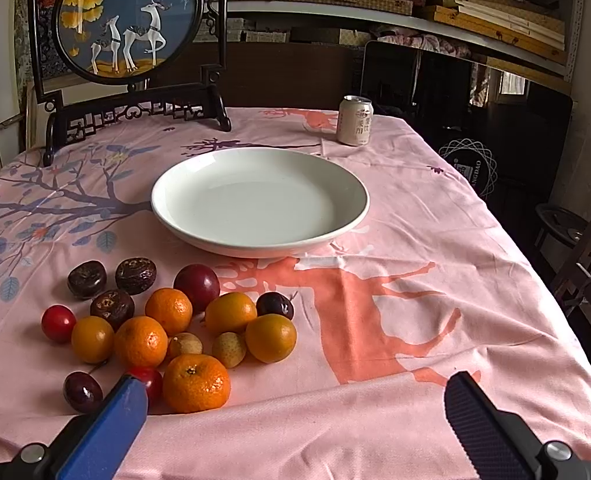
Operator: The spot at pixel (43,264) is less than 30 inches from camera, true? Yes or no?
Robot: Yes.
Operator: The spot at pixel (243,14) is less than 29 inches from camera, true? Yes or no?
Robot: No.
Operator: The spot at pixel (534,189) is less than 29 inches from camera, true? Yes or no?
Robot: No.
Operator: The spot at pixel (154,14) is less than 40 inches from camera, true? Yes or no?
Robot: Yes.
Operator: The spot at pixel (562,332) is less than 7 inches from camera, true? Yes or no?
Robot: No.
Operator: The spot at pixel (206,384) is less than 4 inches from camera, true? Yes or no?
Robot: No.
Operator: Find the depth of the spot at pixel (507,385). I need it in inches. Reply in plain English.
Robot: 9.3 inches or so.
